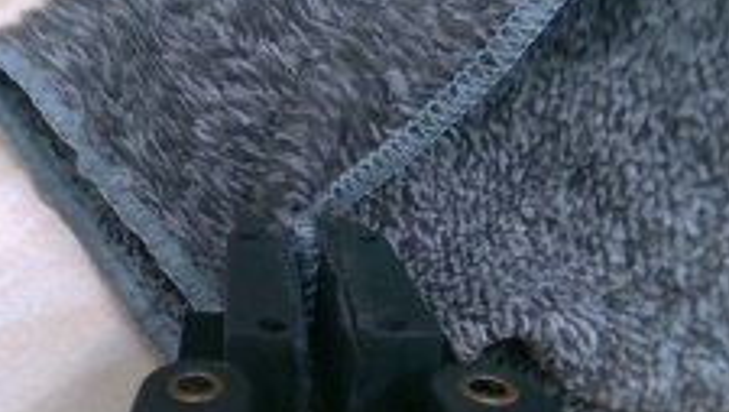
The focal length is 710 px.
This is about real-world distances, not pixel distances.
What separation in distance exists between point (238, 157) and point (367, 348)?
0.06m

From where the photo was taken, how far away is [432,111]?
0.11 m

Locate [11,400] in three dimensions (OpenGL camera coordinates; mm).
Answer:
(-61, -34, -112)

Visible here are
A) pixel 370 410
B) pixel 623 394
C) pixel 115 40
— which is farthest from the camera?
pixel 115 40

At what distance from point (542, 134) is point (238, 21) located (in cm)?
6.3

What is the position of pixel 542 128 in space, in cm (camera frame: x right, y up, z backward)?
(3.2, 1.4, -13.7)

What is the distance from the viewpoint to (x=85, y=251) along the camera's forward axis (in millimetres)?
127

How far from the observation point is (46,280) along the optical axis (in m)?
0.12

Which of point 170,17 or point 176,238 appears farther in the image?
point 170,17

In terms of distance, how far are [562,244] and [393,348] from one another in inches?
2.18

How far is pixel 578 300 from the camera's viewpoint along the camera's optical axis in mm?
115

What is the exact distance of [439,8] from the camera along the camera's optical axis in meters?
0.14

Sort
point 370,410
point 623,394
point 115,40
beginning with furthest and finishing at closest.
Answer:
point 115,40 > point 623,394 > point 370,410

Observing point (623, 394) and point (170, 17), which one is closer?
point (623, 394)

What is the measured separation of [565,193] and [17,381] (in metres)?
0.10

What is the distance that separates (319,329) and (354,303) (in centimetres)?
1.6

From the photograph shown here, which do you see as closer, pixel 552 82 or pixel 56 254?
pixel 56 254

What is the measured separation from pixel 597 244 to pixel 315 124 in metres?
0.05

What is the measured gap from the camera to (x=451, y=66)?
0.374 feet

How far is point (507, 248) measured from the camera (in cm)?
12.3

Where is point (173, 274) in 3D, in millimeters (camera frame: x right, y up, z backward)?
(-30, -11, -106)

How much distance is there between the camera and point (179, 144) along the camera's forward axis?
123 mm

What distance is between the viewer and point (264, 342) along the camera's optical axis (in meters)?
0.08
